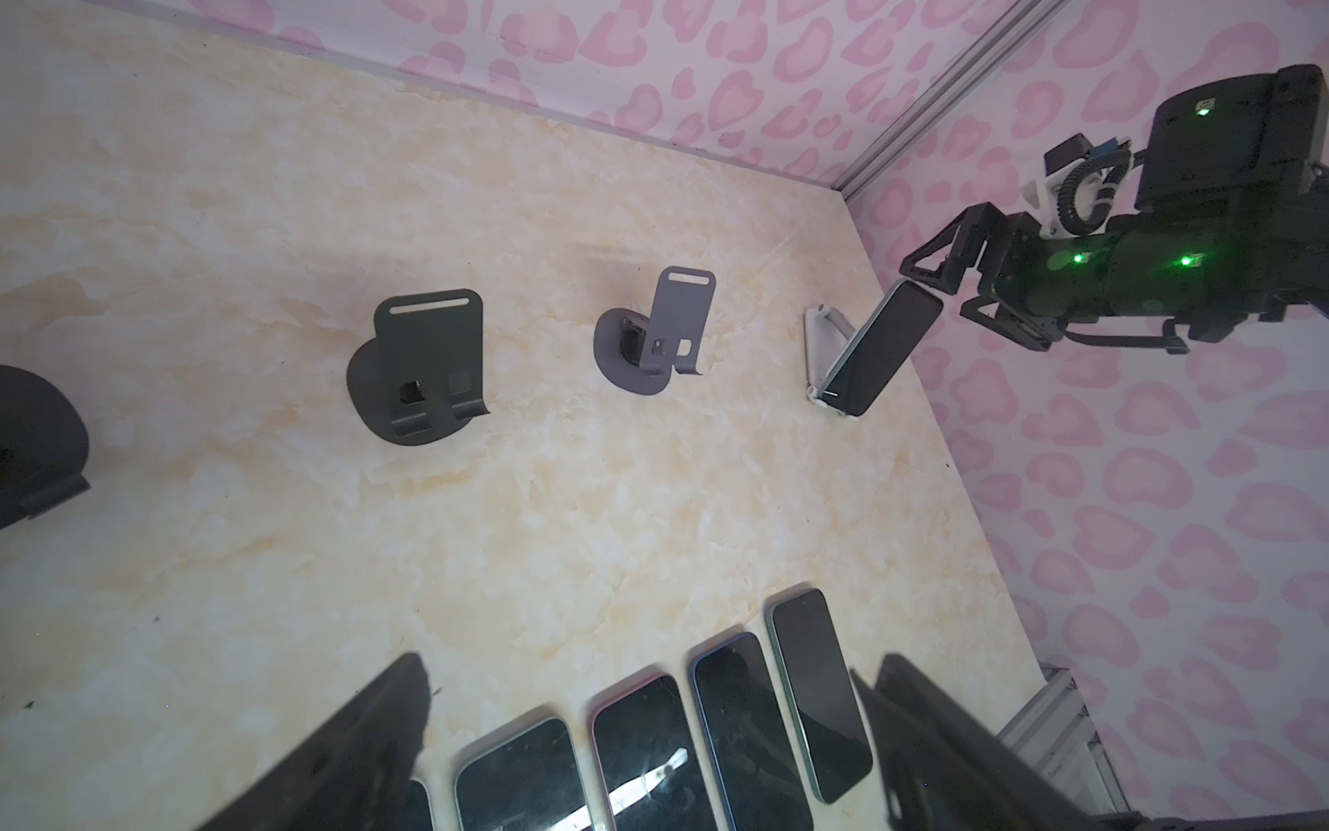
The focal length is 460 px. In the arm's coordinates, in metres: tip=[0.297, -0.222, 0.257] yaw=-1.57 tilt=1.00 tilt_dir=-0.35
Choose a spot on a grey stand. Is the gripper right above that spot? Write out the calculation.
Grey stand: at (653, 341)
Going straight down, the gripper lands at: (451, 667)
Error right in the picture: about 0.108 m
Error up in the picture: about 0.221 m
Picture right, in the arm's axes = (cos(yaw), sin(yaw)) = (cos(-1.57), sin(-1.57)) = (0.001, -1.000)
Picture up, in the arm's axes = (-sin(yaw), cos(yaw)) = (1.000, 0.001)
Move = error right * picture right + error up * picture up = 0.108 * (0.001, -1.000) + 0.221 * (1.000, 0.001) = (0.221, -0.108) m
Goal = tip + move = (0.297, -0.222) + (0.221, -0.108) = (0.518, -0.330) m
Distance to move = sqrt(0.221^2 + (-0.108)^2) = 0.246 m
Lined up (within 0.02 m)? 0.246 >= 0.02, so no
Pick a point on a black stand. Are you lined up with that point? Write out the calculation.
Black stand: at (412, 373)
Going straight down, the gripper lands at: (451, 667)
Error right in the picture: about -0.057 m
Error up in the picture: about 0.141 m
Picture right, in the arm's axes = (cos(yaw), sin(yaw)) = (cos(-1.57), sin(-1.57)) = (0.001, -1.000)
Picture up, in the arm's axes = (-sin(yaw), cos(yaw)) = (1.000, 0.001)
Move = error right * picture right + error up * picture up = -0.057 * (0.001, -1.000) + 0.141 * (1.000, 0.001) = (0.141, 0.057) m
Goal = tip + move = (0.297, -0.222) + (0.141, 0.057) = (0.438, -0.165) m
Distance to move = sqrt(0.141^2 + 0.057^2) = 0.152 m
Lined up (within 0.02 m)? 0.152 >= 0.02, so no
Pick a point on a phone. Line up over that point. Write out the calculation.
Phone: at (763, 800)
Going straight down, the gripper lands at: (451, 667)
Error right in the picture: about 0.235 m
Error up in the picture: about -0.088 m
Picture right, in the arm's axes = (cos(yaw), sin(yaw)) = (cos(-1.57), sin(-1.57)) = (0.001, -1.000)
Picture up, in the arm's axes = (-sin(yaw), cos(yaw)) = (1.000, 0.001)
Move = error right * picture right + error up * picture up = 0.235 * (0.001, -1.000) + (-0.088) * (1.000, 0.001) = (-0.088, -0.235) m
Goal = tip + move = (0.297, -0.222) + (-0.088, -0.235) = (0.209, -0.457) m
Distance to move = sqrt((-0.088)^2 + (-0.235)^2) = 0.251 m
Lined up already (within 0.02 m)? 0.251 >= 0.02, so no
